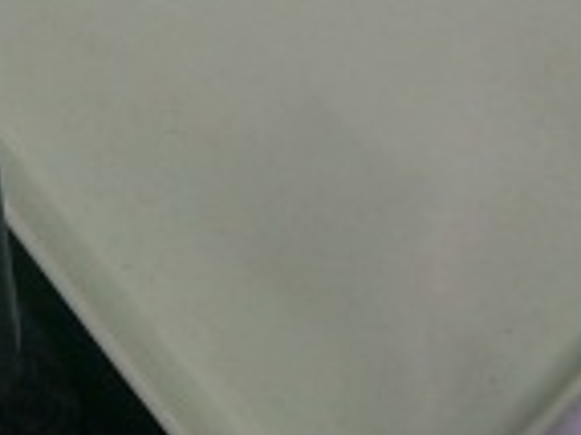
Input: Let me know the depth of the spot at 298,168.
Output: 20.1 cm
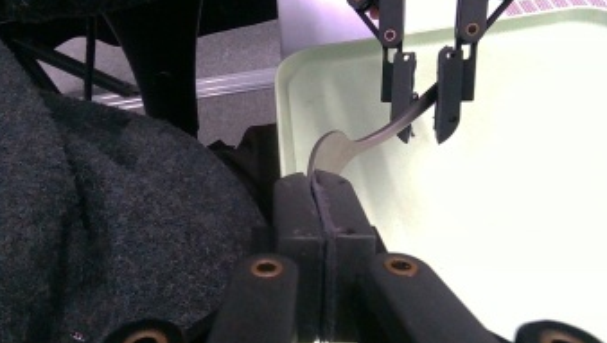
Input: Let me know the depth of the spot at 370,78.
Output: 31.0 cm
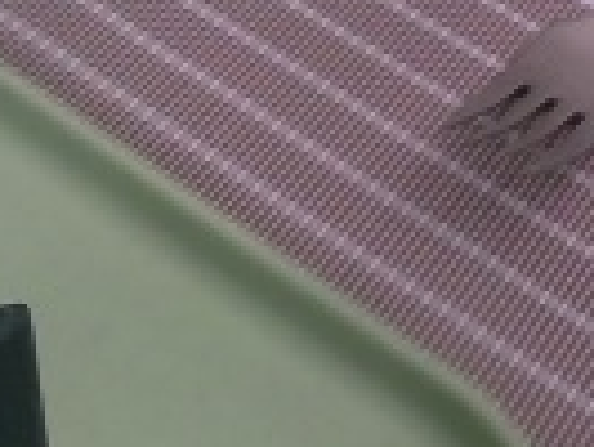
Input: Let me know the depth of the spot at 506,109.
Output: 18.5 cm
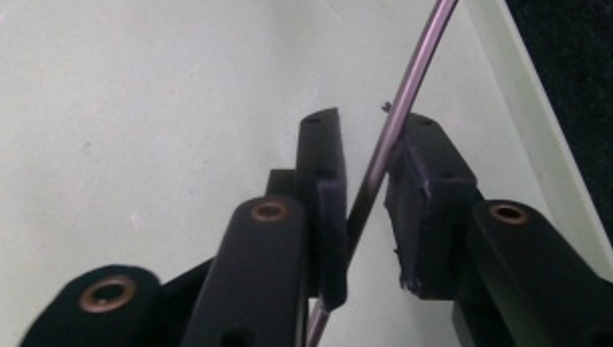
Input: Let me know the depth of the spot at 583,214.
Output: 14.4 cm
